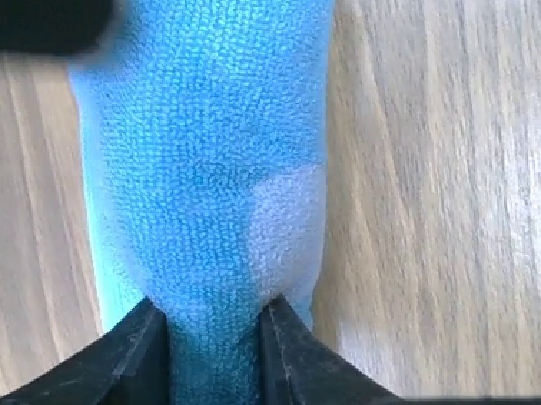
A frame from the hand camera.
### distance camera the light blue towel at <202, 100>
1: 50 millimeters 2: 75 millimeters 3: 34 millimeters 4: 111 millimeters
4

